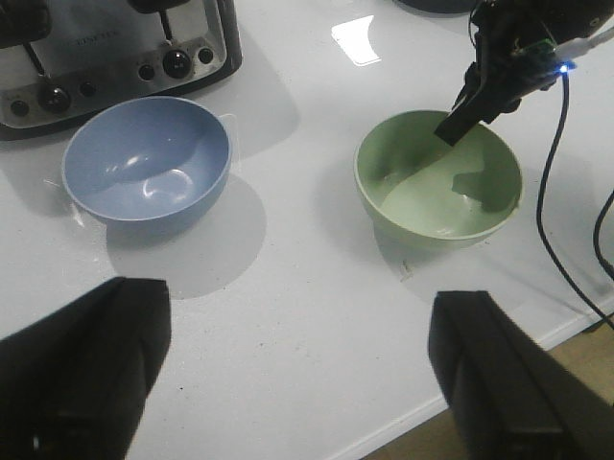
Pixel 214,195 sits 14.8 inches from the camera.
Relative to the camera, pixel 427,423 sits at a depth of 12.7 inches.
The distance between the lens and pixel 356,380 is 13.3 inches.
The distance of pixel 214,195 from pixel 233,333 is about 4.3 inches.
